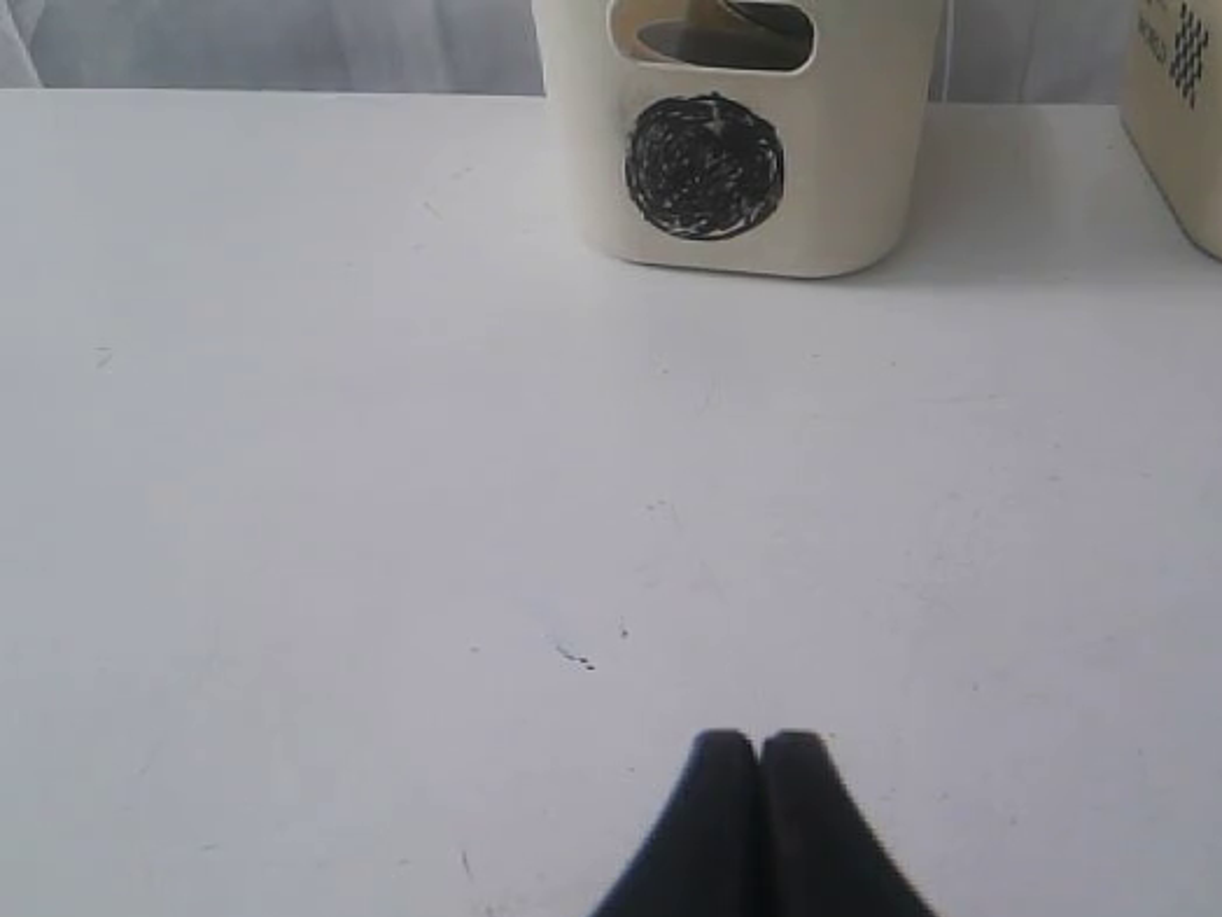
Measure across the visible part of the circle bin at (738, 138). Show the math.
Actual span ≈ 14.8 cm
Edge pixels: (563, 138), (919, 138)
Apparent span = 919 - 563 = 356 px
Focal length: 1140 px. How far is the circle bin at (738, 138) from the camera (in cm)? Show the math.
Depth = focal length * actual span / apparent span = 1140 * 14.8 / 356 = 47.4 cm
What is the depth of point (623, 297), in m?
0.495
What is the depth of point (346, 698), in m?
0.315
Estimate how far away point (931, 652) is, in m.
0.333
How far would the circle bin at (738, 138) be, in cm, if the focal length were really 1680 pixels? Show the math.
Depth = focal length * actual span / apparent span = 1680 * 14.8 / 356 = 69.8 cm
